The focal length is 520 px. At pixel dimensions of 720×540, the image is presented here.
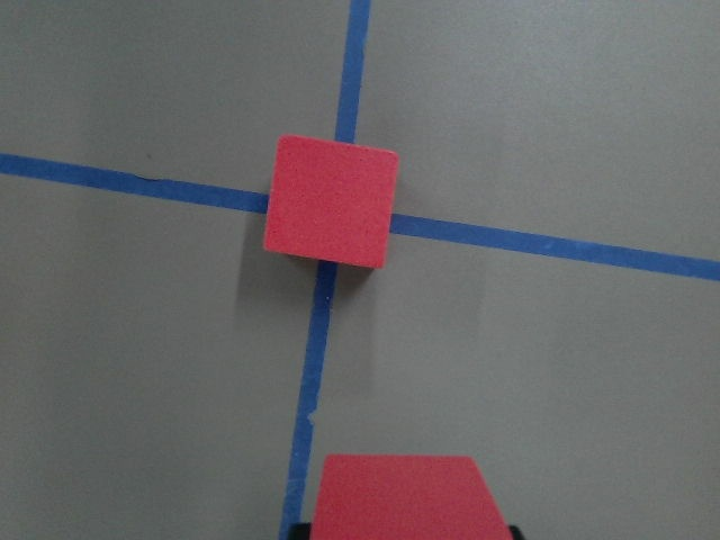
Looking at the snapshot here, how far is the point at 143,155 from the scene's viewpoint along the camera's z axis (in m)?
0.255

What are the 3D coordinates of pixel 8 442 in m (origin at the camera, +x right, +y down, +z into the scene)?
(-0.178, 0.089, 0.262)

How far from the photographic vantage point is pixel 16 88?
0.835ft

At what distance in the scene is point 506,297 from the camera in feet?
0.845

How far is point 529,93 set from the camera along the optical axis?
9.99 inches

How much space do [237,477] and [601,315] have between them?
7.85 inches

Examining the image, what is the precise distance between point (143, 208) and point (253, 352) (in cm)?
9.0

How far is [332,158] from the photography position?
206 millimetres

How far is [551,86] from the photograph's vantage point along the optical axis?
0.832ft

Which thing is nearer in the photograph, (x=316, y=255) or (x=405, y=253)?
(x=316, y=255)

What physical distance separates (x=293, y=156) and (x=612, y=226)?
161 mm

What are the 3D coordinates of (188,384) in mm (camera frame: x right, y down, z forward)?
(-86, 58, 260)

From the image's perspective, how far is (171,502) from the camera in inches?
10.34

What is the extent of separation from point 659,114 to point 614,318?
4.06 inches

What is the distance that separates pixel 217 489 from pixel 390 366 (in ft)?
0.354

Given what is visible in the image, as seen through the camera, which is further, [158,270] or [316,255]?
[158,270]

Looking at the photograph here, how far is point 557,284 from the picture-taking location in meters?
0.257

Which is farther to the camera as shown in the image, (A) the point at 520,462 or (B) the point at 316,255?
(A) the point at 520,462

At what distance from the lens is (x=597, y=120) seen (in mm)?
254

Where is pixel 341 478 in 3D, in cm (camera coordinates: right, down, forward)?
(-0.6, 6.3, 15.4)

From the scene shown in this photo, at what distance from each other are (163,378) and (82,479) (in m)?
0.067
